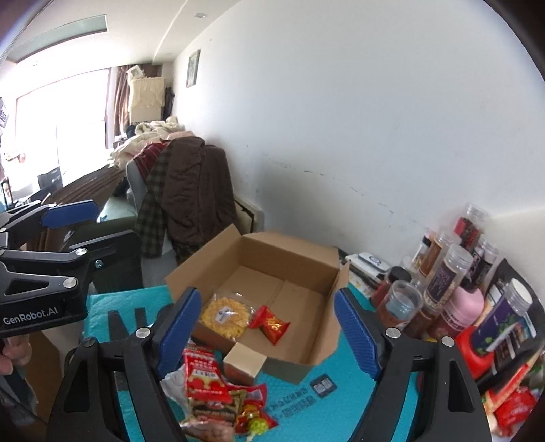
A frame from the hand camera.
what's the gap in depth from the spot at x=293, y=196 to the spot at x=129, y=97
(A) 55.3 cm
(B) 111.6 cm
(B)

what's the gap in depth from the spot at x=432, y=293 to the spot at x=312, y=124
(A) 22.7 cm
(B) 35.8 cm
(B)

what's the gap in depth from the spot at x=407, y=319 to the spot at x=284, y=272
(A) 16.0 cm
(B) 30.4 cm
(A)

